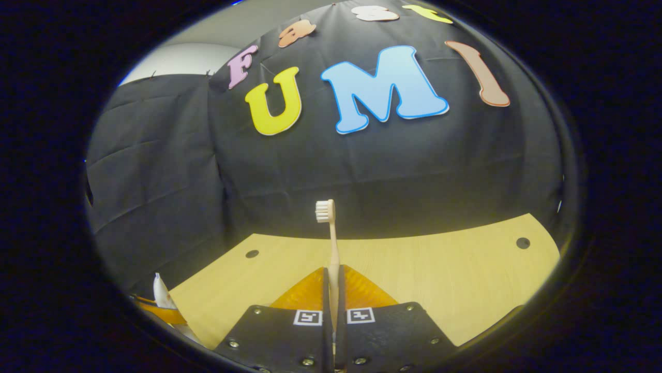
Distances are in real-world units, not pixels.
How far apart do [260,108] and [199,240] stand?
103.5 cm

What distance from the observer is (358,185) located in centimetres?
53.5

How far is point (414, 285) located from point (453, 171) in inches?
14.11

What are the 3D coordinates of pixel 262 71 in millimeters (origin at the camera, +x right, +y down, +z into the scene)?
(-335, -648, 545)

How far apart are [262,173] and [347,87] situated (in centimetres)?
54.0

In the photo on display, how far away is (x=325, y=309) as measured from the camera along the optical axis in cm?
7.6

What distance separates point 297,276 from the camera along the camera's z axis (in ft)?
1.20

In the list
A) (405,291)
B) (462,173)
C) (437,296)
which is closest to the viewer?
(437,296)

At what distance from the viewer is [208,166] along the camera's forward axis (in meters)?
0.78

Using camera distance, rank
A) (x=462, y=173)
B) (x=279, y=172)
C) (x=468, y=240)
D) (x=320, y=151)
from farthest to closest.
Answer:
(x=279, y=172) > (x=320, y=151) > (x=462, y=173) > (x=468, y=240)

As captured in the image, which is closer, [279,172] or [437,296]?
[437,296]

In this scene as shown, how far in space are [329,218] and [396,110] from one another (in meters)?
0.42

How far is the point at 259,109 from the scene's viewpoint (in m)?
0.61

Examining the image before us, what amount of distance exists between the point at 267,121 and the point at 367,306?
2.429 ft

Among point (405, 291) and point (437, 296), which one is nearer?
point (437, 296)

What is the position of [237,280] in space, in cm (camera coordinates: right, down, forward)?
(-27.5, 29.4, 35.5)

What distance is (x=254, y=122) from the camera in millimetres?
642

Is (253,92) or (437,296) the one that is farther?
(253,92)

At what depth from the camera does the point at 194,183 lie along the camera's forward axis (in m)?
0.79

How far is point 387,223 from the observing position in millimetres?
528

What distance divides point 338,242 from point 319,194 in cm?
21.7

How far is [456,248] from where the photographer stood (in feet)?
0.99

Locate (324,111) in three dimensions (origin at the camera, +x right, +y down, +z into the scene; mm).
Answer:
(-27, -302, 502)
